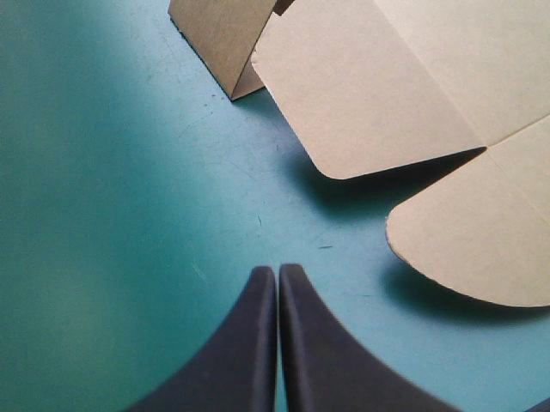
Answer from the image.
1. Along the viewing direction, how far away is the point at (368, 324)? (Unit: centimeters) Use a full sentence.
In this image, the depth of the point at (368, 324) is roughly 25.2 centimeters.
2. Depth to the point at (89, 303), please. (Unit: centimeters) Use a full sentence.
The range from the camera to the point at (89, 303) is 29.0 centimeters.
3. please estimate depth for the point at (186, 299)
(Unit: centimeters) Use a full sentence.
From the lens, the point at (186, 299) is about 28.0 centimeters away.
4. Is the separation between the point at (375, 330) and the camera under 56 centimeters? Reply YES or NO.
YES
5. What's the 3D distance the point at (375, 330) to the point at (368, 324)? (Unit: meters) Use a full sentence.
The distance separating the point at (375, 330) and the point at (368, 324) is roughly 0.005 meters.
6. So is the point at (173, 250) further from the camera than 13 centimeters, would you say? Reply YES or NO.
YES
